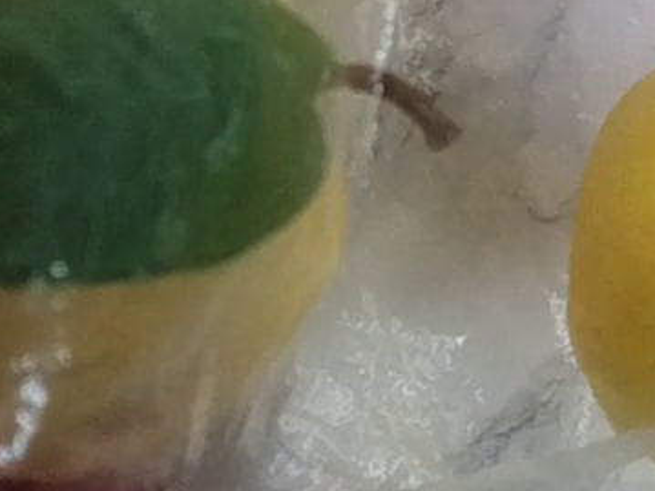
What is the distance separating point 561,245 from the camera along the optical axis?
0.144m

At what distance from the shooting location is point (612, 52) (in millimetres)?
149

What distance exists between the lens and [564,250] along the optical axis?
14.5 cm

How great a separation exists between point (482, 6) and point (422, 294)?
68mm

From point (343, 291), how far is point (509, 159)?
5.0cm

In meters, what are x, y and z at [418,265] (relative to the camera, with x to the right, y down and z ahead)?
(0.019, 0.004, 0.129)

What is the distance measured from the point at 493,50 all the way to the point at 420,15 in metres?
0.020

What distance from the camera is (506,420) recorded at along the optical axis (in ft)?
0.460

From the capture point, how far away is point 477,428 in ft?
0.449

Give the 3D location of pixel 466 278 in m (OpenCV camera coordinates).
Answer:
(0.030, 0.007, 0.134)

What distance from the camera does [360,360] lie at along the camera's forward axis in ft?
0.410

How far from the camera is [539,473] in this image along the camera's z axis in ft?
0.478

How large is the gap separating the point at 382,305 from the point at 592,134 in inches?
2.87

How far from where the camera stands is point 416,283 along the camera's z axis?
0.129 meters

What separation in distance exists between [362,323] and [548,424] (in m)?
0.061

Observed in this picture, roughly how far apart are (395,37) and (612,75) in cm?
6.7

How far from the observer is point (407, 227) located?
0.127 m

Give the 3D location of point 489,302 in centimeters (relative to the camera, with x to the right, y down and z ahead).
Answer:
(3.7, 1.3, 13.6)
